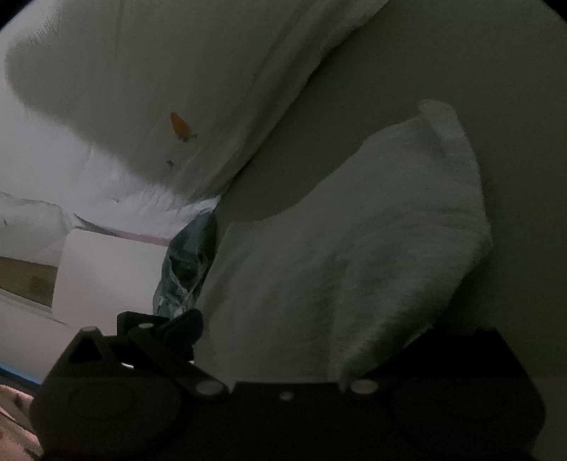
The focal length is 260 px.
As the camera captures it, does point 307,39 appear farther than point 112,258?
No

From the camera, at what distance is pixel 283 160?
343 mm

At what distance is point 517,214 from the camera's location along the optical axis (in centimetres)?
9.2

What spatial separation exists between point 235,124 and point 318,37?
175mm

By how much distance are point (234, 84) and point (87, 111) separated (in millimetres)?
267

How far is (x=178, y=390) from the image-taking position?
53mm

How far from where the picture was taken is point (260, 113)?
33.0 centimetres

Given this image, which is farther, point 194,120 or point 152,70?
point 194,120

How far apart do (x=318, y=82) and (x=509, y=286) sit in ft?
1.035

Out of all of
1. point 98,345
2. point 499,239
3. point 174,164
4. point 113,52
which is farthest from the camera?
point 174,164

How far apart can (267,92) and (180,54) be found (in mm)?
121

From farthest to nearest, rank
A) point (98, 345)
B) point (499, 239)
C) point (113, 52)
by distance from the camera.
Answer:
point (113, 52)
point (499, 239)
point (98, 345)

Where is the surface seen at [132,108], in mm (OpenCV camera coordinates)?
(-234, -198, 301)

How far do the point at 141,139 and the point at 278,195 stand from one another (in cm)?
26.5

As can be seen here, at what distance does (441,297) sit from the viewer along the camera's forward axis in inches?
3.65

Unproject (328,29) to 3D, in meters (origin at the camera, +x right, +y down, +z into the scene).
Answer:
(0.040, -0.233, 0.216)

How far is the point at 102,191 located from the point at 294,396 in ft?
2.378

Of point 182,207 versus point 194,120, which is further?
point 182,207

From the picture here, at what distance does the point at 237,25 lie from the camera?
0.199m

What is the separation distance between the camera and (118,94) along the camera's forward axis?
0.885 ft

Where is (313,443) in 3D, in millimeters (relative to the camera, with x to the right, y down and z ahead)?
(4, 38, 40)

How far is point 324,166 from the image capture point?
254 mm

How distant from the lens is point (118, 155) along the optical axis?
1.344 ft
